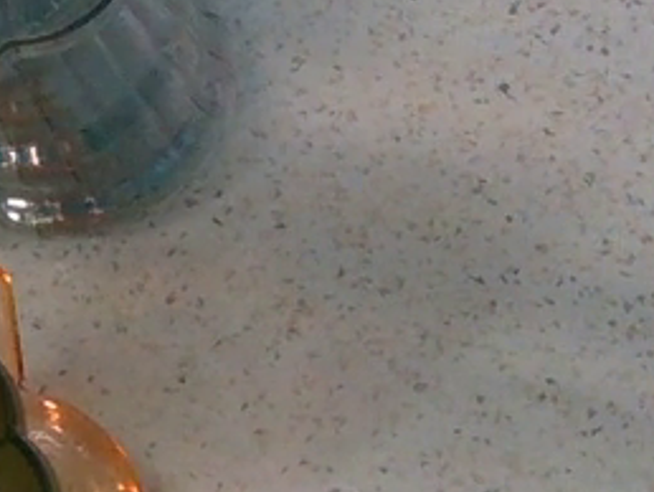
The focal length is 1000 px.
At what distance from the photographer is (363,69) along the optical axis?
0.346 metres

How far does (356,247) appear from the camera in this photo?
0.321 meters

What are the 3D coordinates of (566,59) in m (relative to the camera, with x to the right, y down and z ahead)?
(0.079, -0.062, 0.339)

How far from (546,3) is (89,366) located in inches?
7.72

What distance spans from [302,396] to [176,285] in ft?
0.186

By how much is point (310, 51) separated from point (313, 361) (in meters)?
0.112

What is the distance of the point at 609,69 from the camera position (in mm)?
336

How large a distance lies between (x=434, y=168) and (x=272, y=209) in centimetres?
5.4

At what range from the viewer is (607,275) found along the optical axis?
0.309m

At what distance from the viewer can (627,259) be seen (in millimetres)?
310

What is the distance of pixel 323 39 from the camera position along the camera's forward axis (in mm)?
353

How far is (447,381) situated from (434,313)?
0.022m

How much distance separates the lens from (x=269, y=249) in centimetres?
32.3

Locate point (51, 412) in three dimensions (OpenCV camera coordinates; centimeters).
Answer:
(-8.6, 5.2, 30.1)

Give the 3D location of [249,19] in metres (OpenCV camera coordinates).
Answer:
(-0.028, -0.081, 0.360)

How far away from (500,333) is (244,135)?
0.109 m

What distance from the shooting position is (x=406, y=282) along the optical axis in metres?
0.314

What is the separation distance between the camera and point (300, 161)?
1.098 feet
